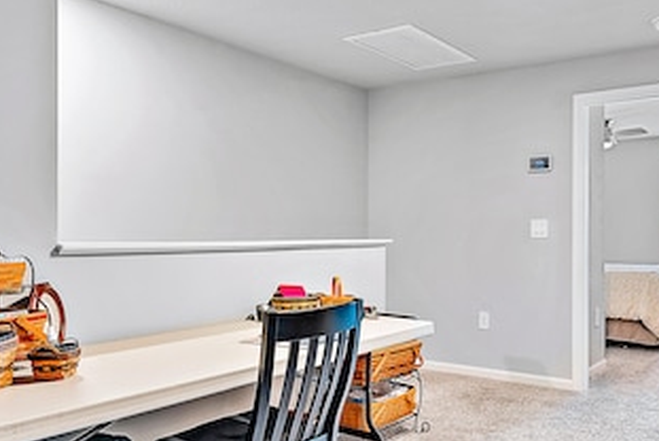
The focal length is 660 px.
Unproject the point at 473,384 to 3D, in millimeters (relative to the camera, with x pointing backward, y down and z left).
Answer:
(-4416, 1129, -1000)

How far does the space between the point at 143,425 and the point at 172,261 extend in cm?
63

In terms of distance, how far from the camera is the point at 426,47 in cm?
413

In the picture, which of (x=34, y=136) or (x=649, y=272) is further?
(x=649, y=272)

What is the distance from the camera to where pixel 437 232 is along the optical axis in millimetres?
4912

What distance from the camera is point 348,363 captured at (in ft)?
6.78

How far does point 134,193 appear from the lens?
12.1 ft

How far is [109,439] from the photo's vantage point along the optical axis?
2.07 m

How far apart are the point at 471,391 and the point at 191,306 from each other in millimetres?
2211

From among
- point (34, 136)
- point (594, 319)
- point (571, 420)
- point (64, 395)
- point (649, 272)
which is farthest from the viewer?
point (649, 272)

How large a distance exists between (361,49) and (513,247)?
1.69 metres

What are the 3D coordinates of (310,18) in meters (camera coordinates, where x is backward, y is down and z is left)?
(-3.65, -1.09, 0.08)

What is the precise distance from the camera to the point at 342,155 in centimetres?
508

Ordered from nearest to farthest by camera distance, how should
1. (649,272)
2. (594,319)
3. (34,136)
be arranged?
1. (34,136)
2. (594,319)
3. (649,272)

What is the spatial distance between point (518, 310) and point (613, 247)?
3998mm

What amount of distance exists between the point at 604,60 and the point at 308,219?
89.4 inches

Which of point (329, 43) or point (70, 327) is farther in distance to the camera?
point (329, 43)

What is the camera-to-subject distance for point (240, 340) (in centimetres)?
245

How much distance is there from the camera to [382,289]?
11.9 ft

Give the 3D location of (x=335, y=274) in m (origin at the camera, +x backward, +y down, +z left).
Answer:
(-3.39, 0.28, -0.05)

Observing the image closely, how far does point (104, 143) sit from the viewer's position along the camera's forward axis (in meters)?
3.57

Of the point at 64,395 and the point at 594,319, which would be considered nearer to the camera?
the point at 64,395

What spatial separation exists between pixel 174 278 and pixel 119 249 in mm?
311
